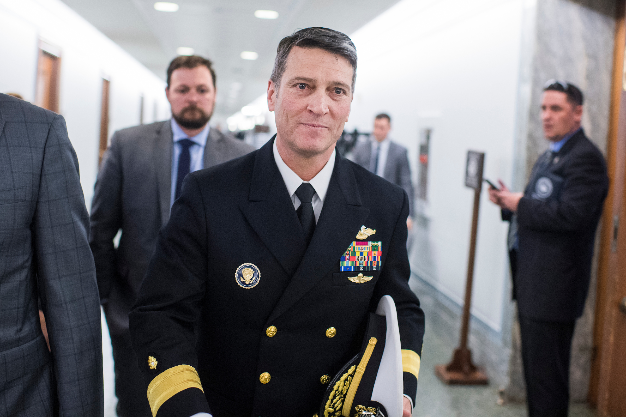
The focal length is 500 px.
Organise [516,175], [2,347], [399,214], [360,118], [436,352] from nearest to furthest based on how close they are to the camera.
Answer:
[2,347]
[399,214]
[516,175]
[436,352]
[360,118]

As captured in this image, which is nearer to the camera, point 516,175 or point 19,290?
point 19,290

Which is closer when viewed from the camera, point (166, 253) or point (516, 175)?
point (166, 253)

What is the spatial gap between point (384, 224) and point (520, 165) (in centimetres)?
228

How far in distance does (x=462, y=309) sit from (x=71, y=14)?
654 cm

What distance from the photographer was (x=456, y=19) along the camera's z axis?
16.3ft

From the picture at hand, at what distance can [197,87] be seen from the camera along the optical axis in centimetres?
242

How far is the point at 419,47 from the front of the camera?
5992mm

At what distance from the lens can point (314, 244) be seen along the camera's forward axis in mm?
1233

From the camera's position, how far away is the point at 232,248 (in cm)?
122

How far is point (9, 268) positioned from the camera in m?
1.11

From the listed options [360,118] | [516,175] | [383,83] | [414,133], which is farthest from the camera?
[360,118]

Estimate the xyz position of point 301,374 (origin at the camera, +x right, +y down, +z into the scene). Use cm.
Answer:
(-3, 43, 128)

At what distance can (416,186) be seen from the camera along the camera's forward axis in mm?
6125

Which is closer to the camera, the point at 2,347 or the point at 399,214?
the point at 2,347

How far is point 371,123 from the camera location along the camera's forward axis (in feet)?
27.3

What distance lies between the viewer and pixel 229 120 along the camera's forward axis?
44.9 meters

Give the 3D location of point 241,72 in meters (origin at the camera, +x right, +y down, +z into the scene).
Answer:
(-1.94, -3.71, 13.62)

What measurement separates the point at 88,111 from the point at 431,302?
21.4 feet

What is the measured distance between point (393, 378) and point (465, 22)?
4411mm

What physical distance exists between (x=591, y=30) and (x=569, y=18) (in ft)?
0.60

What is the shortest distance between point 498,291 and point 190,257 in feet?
10.5

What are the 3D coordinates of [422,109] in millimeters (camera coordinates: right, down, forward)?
(1283, -1165, 5840)
